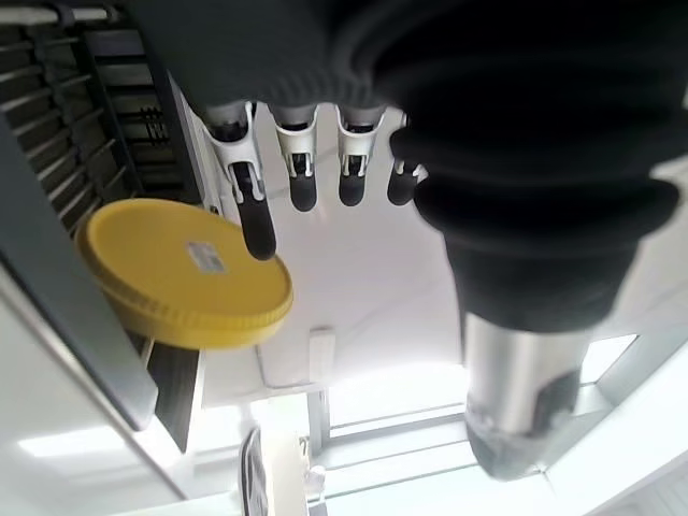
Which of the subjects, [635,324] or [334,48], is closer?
[334,48]

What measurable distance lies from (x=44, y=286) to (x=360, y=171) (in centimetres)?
13.6

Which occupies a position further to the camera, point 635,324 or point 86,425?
point 635,324

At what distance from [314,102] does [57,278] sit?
13.5 centimetres

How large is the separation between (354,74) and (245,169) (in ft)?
0.227

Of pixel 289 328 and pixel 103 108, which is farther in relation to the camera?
pixel 289 328

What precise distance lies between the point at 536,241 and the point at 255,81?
0.200 feet

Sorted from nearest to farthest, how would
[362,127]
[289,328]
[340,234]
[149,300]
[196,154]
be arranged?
[362,127], [149,300], [196,154], [340,234], [289,328]

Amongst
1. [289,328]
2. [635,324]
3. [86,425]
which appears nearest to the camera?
[86,425]

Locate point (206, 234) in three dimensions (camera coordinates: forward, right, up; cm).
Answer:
(35.1, -14.8, 4.3)

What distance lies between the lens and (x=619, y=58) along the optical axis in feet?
0.134

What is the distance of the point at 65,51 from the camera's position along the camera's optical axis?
30.5 centimetres

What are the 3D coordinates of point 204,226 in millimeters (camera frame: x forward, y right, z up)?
(360, -155, 53)

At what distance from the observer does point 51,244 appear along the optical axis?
0.134 metres

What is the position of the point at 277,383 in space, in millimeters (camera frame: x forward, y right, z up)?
(1030, -219, -331)

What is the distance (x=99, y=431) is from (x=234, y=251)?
21.3cm

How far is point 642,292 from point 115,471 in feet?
4.444

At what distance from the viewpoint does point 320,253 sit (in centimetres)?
75.6

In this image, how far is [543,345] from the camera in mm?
62

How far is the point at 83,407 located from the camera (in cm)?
15.9

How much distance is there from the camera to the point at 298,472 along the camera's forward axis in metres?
1.018

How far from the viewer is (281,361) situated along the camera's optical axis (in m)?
0.968

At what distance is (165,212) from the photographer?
34.1cm
